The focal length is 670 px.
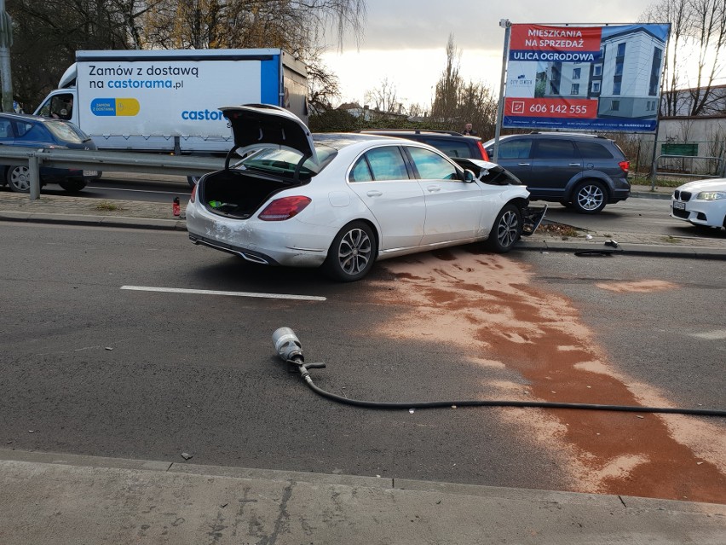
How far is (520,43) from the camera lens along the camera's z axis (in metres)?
21.8

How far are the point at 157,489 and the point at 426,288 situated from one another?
186 inches

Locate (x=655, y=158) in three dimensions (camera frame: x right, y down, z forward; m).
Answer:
(10.28, -4.01, 23.61)

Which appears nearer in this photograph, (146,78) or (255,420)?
(255,420)

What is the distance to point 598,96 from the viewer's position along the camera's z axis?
22531 mm

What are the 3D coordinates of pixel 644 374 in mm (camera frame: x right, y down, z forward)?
(2176, 790, 5191)

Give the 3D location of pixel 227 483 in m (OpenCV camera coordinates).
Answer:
(-0.65, 1.01, 3.24)

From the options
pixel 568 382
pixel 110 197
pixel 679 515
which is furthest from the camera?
pixel 110 197

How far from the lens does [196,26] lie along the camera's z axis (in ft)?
90.9

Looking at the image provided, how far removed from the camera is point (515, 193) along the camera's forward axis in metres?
9.56

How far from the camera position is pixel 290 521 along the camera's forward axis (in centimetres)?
300

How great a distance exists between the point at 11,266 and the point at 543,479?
6388 millimetres

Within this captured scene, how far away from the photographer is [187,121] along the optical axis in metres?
19.8

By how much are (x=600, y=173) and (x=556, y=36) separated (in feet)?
28.5

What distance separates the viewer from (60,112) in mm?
20625

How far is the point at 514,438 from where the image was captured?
4.06 metres

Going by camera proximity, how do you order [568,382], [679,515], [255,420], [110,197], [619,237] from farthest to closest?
[110,197]
[619,237]
[568,382]
[255,420]
[679,515]

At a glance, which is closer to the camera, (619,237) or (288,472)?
(288,472)

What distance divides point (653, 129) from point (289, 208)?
774 inches

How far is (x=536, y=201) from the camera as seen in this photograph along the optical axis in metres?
16.0

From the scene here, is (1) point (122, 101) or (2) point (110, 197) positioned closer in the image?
(2) point (110, 197)

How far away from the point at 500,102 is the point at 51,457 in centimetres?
1133

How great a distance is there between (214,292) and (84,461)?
3537 millimetres
